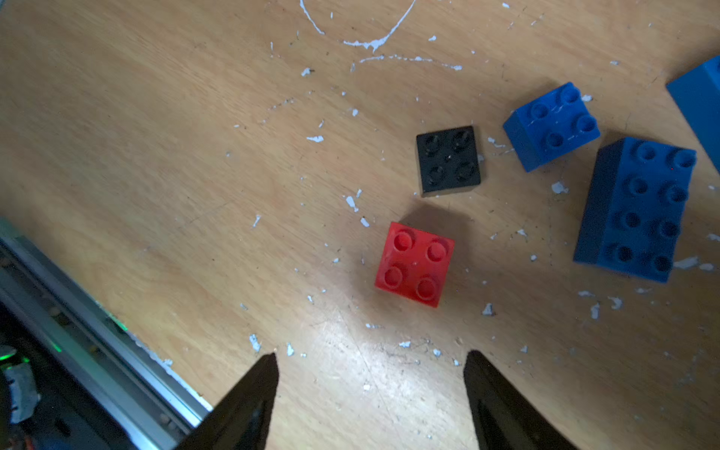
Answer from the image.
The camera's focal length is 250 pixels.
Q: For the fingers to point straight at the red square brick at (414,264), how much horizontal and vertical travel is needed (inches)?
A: 0.9 inches to the right / 0.7 inches up.
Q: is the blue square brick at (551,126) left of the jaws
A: No.
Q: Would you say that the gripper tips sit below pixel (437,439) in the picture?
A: No.
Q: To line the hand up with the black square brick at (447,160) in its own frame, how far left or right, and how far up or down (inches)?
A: 1.7 inches to the right / 2.2 inches up.
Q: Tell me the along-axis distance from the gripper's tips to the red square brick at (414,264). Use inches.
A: Around 1.5 inches.
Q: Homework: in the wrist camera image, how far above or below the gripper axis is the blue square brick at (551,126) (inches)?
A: 2.8 inches up.
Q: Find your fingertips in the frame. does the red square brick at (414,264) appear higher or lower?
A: Higher.
